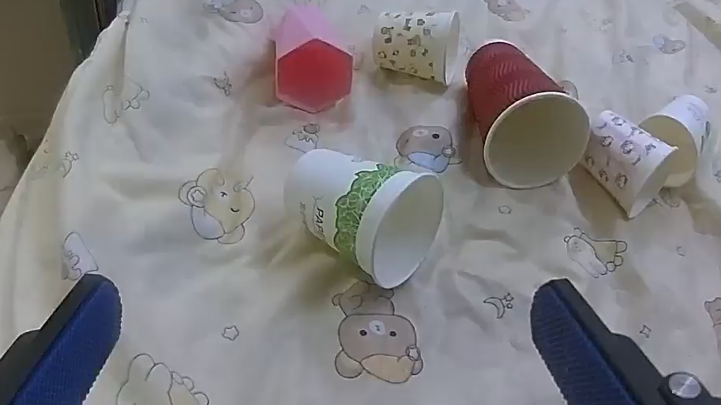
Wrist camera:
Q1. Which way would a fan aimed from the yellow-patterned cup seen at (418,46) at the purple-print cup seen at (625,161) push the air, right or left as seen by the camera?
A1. right

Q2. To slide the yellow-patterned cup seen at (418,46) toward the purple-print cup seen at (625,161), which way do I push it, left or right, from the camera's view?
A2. right

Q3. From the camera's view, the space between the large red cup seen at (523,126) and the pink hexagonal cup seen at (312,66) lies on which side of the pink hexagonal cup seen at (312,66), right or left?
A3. right

